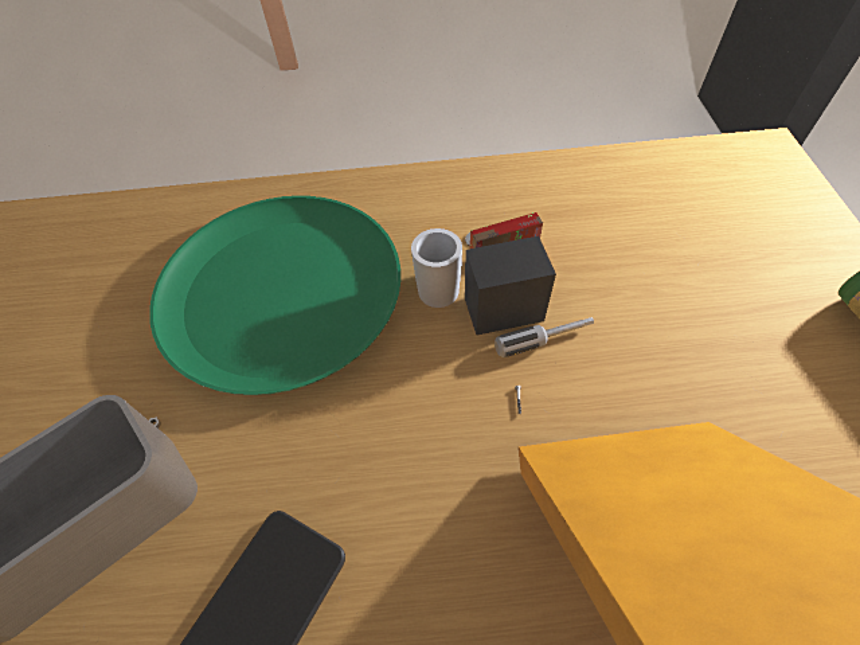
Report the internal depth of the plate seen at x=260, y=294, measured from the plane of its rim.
about 0.7 in
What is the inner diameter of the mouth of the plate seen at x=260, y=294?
about 9.6 in
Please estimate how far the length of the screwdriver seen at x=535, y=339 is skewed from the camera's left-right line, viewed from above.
about 17 degrees
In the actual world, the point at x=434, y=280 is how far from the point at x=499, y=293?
about 2.6 in
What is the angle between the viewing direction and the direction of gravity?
about 34 degrees
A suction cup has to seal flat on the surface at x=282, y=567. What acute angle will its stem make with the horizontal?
about 90 degrees
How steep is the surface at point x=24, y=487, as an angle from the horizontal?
about 90 degrees
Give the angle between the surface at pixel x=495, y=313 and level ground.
about 90 degrees
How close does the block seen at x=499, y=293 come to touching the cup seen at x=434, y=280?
about 0.2 in
